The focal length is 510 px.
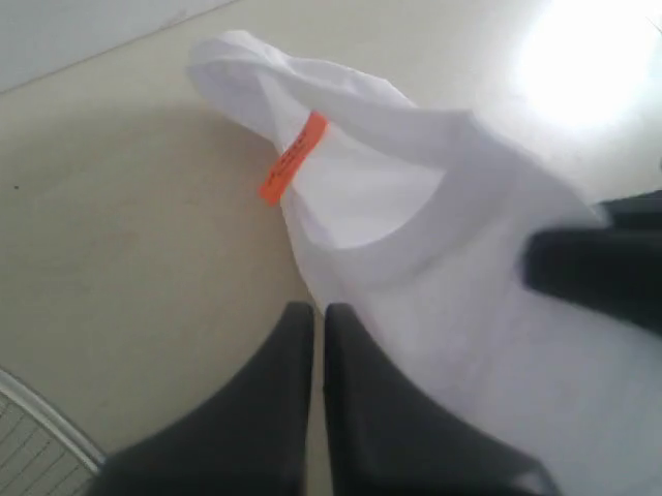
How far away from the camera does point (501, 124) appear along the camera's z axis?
44.9 cm

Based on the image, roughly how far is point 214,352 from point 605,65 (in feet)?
1.723

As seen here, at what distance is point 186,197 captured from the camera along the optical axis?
304 millimetres

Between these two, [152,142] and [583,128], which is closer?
[152,142]

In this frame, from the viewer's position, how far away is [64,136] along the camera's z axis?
29.3 centimetres

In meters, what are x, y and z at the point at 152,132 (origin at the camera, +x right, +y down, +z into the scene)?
(-0.109, -0.057, 0.315)

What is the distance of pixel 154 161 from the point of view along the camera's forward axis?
0.307 meters

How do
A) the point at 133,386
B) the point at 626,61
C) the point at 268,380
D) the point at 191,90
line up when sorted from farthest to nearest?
the point at 626,61 > the point at 191,90 > the point at 133,386 > the point at 268,380

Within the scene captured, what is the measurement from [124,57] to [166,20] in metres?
0.040

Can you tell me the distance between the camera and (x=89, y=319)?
0.839 ft

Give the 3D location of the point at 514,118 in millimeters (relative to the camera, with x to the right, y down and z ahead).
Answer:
(167, -96, 460)

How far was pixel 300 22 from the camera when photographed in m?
0.408

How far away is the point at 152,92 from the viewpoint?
0.327 m

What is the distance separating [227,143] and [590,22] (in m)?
0.486

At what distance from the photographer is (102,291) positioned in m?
0.264

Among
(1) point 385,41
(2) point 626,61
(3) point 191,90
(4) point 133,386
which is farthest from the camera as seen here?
(2) point 626,61

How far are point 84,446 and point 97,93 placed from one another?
0.655ft

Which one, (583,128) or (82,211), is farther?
(583,128)

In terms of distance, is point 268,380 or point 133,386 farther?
point 133,386

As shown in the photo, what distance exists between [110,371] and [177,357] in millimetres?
32

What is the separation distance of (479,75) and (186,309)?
34.1 centimetres

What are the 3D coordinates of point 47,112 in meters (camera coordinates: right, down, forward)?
(-0.162, -0.065, 0.295)

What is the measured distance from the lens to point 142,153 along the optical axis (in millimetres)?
306
